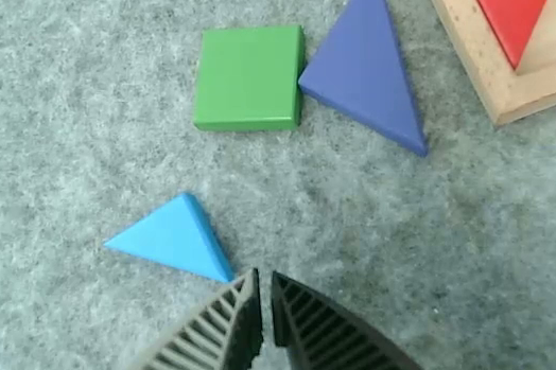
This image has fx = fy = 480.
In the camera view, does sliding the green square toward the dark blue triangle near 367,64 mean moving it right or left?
Right

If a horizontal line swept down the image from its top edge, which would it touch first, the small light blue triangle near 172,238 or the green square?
The green square

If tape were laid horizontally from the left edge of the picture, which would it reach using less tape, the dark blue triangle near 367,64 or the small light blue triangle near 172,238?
The small light blue triangle

